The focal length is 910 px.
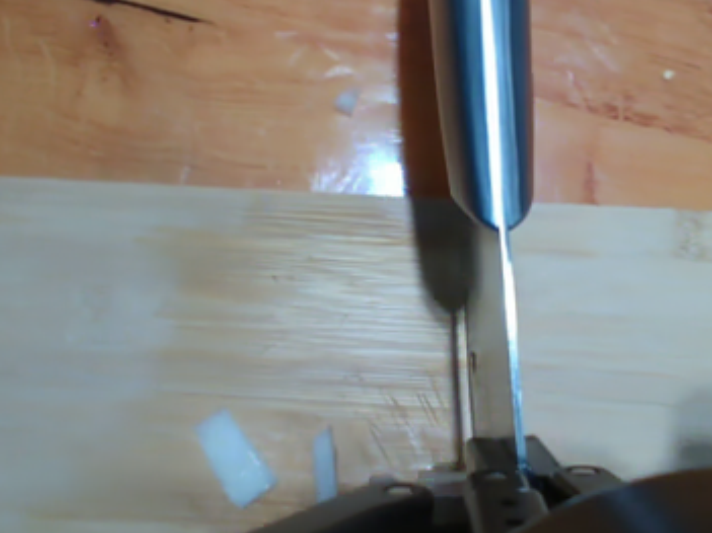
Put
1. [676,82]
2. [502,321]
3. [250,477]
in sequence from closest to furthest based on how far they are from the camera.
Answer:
[502,321] → [250,477] → [676,82]

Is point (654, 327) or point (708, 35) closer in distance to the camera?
point (654, 327)

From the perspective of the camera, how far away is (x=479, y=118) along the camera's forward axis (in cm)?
19.3

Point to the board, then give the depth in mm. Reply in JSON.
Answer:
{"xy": [136, 325], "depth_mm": 305}

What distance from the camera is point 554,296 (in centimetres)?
30.0

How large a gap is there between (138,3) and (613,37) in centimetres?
17.3

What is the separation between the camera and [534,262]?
30.2cm

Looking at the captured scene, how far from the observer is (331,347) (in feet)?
0.989

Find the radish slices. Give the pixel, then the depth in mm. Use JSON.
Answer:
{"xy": [230, 457], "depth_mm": 297}

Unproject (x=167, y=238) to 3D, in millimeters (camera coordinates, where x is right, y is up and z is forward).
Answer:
(-63, 10, 307)

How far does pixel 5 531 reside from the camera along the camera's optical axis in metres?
0.300

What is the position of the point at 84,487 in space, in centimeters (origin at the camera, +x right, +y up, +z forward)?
(-8.8, -7.2, 30.0)

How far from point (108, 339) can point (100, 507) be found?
5.4 centimetres

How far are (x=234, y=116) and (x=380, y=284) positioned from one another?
0.275 feet

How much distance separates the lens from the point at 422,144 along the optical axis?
0.325 metres

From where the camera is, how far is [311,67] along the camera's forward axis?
12.99 inches

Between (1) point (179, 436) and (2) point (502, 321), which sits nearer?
(2) point (502, 321)

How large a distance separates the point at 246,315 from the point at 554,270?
0.103 meters

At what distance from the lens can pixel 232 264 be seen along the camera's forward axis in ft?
1.003
